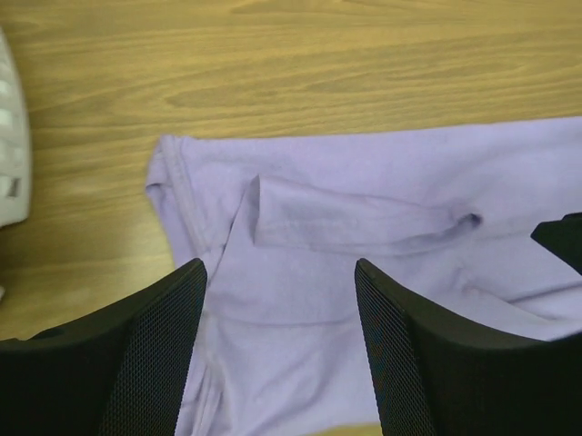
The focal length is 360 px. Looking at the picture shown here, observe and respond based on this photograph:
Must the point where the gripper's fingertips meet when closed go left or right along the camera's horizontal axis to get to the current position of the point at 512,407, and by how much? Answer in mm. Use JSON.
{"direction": "right", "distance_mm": 37}

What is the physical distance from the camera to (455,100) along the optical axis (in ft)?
1.044

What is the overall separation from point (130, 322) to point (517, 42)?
0.400 m

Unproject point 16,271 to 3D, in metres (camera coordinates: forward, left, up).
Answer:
(0.259, 0.203, -0.036)

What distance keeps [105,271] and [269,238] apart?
12.7 centimetres

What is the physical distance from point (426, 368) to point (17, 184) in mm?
270

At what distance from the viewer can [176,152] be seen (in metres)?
0.269

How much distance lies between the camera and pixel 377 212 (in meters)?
0.299

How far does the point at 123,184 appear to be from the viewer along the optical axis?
273mm

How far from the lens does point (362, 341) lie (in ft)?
0.944

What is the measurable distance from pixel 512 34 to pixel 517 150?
0.362 ft

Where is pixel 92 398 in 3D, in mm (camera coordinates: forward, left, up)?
(67, 38, -34)

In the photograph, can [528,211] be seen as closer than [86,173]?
No

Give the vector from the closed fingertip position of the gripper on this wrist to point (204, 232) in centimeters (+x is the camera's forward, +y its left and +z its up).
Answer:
(12.8, 6.3, 1.0)

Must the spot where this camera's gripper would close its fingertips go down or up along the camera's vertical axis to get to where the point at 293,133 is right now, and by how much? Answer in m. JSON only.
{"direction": "up", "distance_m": 0.093}

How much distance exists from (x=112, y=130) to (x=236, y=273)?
0.147m

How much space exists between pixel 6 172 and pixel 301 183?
19.9 cm

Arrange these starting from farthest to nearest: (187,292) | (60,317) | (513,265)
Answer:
(513,265)
(60,317)
(187,292)

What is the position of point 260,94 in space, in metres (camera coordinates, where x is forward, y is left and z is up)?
(0.291, 0.027, 0.105)

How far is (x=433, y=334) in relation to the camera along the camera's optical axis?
73 mm

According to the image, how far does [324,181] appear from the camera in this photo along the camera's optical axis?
11.66 inches

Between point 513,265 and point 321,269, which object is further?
point 513,265

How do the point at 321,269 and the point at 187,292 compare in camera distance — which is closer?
the point at 187,292

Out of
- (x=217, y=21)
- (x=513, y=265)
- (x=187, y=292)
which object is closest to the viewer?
(x=187, y=292)

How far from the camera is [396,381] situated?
0.304 feet

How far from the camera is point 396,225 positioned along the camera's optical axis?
0.984 ft

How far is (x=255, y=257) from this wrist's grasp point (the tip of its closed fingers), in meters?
0.140
